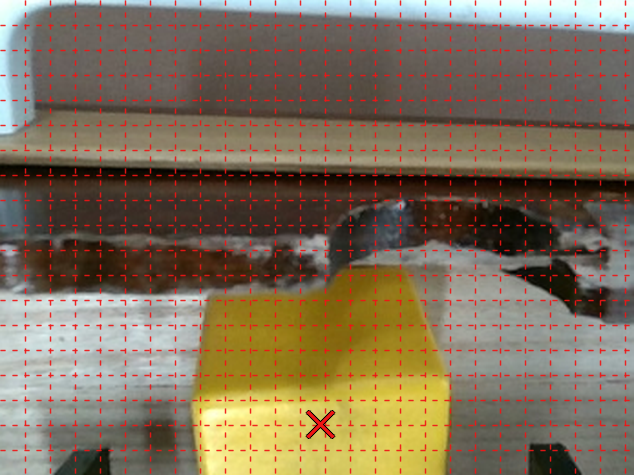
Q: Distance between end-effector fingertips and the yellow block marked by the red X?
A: 0.034 m.
